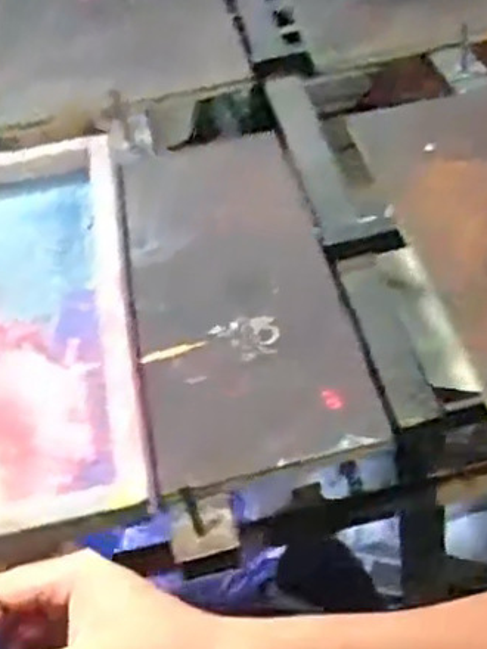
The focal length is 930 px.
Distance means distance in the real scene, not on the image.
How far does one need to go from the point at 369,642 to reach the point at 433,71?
1289 mm

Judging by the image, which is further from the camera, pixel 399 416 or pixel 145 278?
pixel 145 278

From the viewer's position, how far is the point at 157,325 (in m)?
1.242

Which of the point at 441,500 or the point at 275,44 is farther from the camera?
the point at 275,44

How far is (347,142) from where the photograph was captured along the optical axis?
1468 mm

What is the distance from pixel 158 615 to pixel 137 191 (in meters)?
0.938

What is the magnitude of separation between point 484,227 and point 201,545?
53.1cm

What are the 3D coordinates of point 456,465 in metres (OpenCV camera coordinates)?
(0.258, 0.169, 1.101)

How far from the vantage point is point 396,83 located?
1574mm

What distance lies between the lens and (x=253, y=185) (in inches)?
54.67

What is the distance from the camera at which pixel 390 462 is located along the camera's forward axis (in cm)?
106.8

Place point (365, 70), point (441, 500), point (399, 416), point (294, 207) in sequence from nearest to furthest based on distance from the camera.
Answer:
point (399, 416)
point (441, 500)
point (294, 207)
point (365, 70)

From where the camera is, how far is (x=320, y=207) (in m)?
1.514

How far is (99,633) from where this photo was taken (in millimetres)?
445

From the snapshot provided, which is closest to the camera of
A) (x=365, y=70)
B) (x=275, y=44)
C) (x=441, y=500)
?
(x=441, y=500)

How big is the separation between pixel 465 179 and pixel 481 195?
3.3 cm

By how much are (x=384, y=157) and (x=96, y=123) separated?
447mm

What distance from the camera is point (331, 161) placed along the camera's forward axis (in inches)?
58.00

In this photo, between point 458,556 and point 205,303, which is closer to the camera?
point 205,303

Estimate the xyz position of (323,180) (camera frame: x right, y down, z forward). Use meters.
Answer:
(0.126, -0.221, 1.477)

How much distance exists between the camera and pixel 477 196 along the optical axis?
1149mm

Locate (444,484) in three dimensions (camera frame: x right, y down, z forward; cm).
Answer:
(25.0, 19.8, 112.8)

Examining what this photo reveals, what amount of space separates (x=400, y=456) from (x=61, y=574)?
2.181ft
